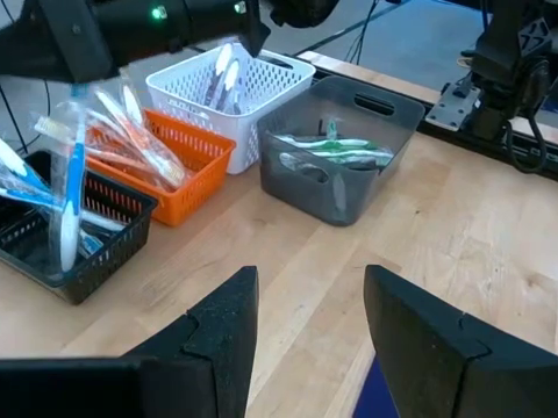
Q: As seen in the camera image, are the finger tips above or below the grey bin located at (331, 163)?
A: Below
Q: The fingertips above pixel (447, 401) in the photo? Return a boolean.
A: True
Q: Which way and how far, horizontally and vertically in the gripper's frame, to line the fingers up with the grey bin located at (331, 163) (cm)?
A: 4.4 centimetres right, 2.3 centimetres down
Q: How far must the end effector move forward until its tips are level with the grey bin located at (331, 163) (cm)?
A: 25.8 centimetres
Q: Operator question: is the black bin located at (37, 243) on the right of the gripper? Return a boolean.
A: False
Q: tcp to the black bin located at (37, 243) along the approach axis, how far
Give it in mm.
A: 221 millimetres
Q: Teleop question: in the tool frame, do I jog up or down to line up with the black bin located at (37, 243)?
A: Down
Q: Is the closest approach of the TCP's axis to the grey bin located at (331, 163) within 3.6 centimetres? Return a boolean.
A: False
